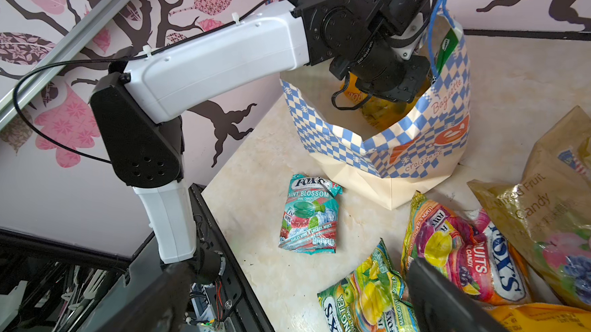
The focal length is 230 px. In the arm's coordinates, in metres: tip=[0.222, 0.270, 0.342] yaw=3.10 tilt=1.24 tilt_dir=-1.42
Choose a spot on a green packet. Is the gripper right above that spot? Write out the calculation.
Green packet: at (364, 304)
Going straight down, the gripper lands at: (404, 327)
Gap right in the image: about -0.044 m
Gap up in the image: about 0.024 m
Image right, in the arm's axes = (cos(yaw), sin(yaw)) = (cos(3.10), sin(3.10)) = (-0.999, 0.042)
Image up, in the arm's axes = (-sin(yaw), cos(yaw)) = (-0.042, -0.999)
Move = gap right * image right + gap up * image up = -0.044 * (-0.999, 0.042) + 0.024 * (-0.042, -0.999) = (0.043, -0.026) m
New position = tip + move = (0.222, 0.270) + (0.043, -0.026) = (0.265, 0.244) m
Distance to move = sqrt(0.043^2 + (-0.026)^2) = 0.050 m
Lined up (within 0.02 m)? 0.050 >= 0.02, so no
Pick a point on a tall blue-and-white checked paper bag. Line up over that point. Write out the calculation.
Tall blue-and-white checked paper bag: at (393, 164)
Going straight down, the gripper lands at: (404, 327)
Gap right in the image: about 0.047 m (as if seen from straight overhead; perspective puts the point's pixel left of the landing spot)
Gap up in the image: about 0.158 m
Image right, in the arm's axes = (cos(yaw), sin(yaw)) = (cos(3.10), sin(3.10)) = (-0.999, 0.042)
Image up, in the arm's axes = (-sin(yaw), cos(yaw)) = (-0.042, -0.999)
Move = gap right * image right + gap up * image up = 0.047 * (-0.999, 0.042) + 0.158 * (-0.042, -0.999) = (-0.054, -0.156) m
New position = tip + move = (0.222, 0.270) + (-0.054, -0.156) = (0.168, 0.114) m
Distance to move = sqrt((-0.054)^2 + (-0.156)^2) = 0.165 m
Lined up already (within 0.02 m)? 0.165 >= 0.02, so no
